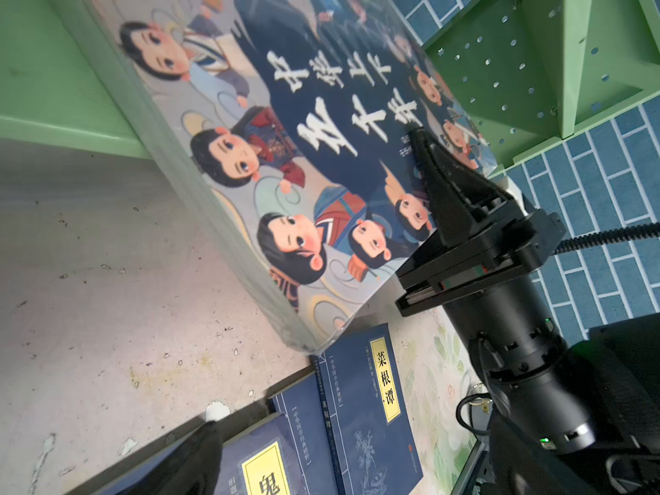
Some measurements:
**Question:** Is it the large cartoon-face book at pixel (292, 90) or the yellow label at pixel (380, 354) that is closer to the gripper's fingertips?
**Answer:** The large cartoon-face book.

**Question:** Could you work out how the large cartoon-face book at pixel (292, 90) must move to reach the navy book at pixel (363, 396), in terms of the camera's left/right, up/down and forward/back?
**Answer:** 40 mm right / 211 mm down / 187 mm forward.

